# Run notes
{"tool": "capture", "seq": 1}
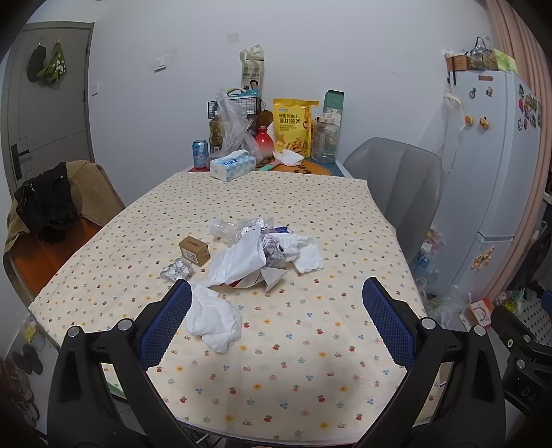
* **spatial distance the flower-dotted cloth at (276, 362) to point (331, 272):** 173 mm
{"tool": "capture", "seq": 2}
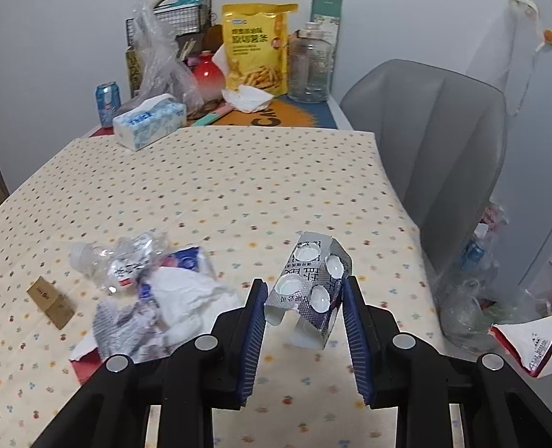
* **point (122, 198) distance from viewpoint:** 408 mm
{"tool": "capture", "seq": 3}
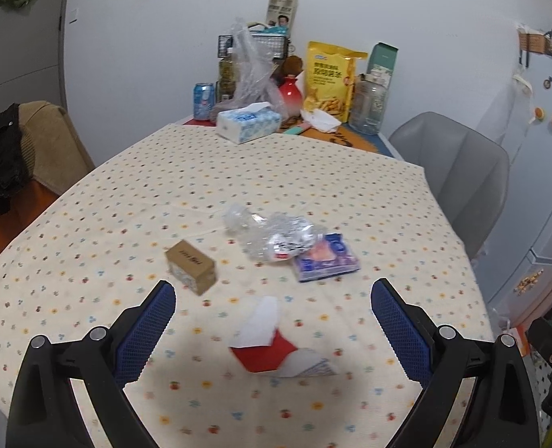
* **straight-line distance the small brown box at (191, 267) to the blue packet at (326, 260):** 136 mm
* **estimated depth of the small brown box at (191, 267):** 215 mm
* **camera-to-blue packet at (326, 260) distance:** 256 mm
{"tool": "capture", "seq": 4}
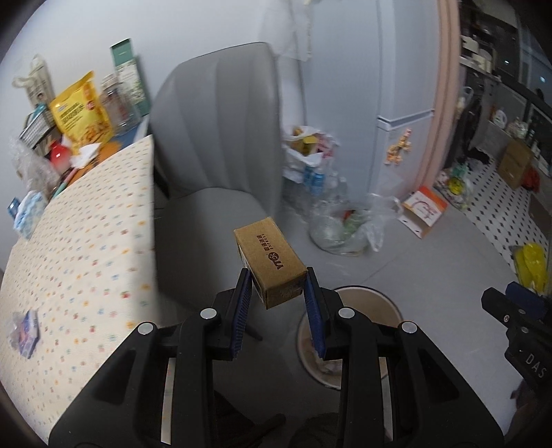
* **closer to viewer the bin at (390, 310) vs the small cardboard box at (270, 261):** the small cardboard box
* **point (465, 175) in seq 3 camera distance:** 641 mm
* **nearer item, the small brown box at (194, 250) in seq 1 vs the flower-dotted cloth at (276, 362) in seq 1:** the flower-dotted cloth
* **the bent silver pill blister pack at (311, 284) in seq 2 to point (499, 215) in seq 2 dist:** 1242 mm
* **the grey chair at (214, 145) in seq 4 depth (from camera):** 634 mm
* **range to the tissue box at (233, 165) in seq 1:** 661 mm
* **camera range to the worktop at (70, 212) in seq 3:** 283 mm
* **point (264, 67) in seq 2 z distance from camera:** 758 mm
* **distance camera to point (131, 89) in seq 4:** 557 mm
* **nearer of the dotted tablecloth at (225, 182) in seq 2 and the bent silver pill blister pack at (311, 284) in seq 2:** the bent silver pill blister pack
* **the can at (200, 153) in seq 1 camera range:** 787 mm
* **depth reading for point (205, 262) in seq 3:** 222 mm
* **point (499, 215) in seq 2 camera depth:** 980 mm
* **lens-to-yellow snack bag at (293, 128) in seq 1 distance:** 891 mm
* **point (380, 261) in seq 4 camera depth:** 928 mm
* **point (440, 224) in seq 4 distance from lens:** 989 mm
